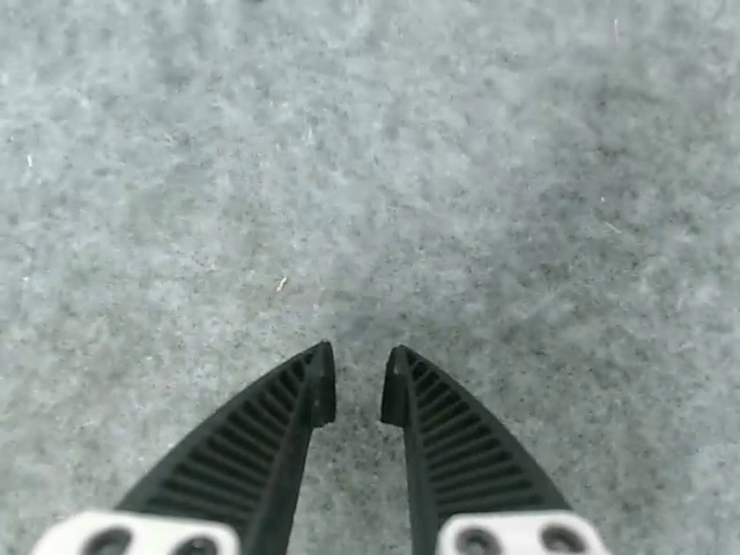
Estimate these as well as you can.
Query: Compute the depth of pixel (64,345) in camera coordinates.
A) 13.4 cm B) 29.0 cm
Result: A) 13.4 cm
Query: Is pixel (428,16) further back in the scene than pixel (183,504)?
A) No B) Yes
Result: B) Yes
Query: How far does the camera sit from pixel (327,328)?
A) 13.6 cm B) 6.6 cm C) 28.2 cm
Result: A) 13.6 cm
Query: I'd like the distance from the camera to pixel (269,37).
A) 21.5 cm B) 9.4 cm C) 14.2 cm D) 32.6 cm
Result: C) 14.2 cm
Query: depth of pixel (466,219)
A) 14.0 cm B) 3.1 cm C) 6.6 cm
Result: A) 14.0 cm
